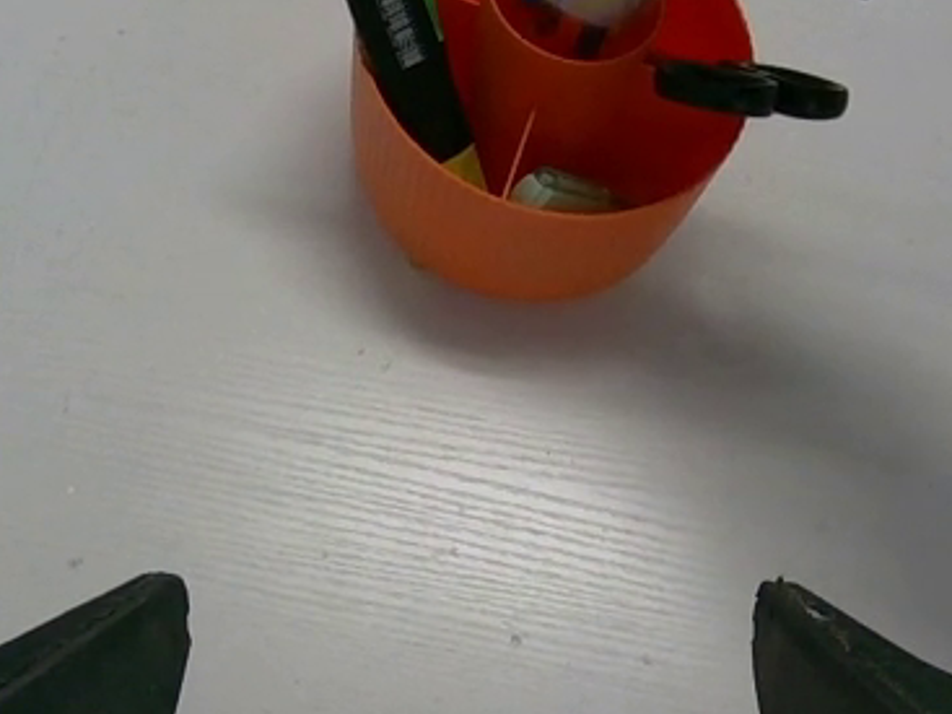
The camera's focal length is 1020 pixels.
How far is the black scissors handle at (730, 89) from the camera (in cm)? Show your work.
True span ≈ 6.5 cm
Edge pixels: (653, 85), (848, 96)
Span in pixels = √((848 − 653)² + (96 − 85)²) = 195 px
Depth = focal length × true span ÷ span in pixels = 1020 × 6.5 ÷ 195 = 34.0 cm
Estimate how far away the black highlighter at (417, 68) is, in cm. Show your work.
True span ≈ 2.5 cm
Edge pixels: (377, 82), (446, 59)
Span in pixels = √((446 − 377)² + (82 − 59)²) = 73 px
Depth = focal length × true span ÷ span in pixels = 1020 × 2.5 ÷ 73 = 34.9 cm
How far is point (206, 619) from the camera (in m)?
0.39
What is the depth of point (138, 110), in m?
0.44
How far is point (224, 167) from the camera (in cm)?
43.6
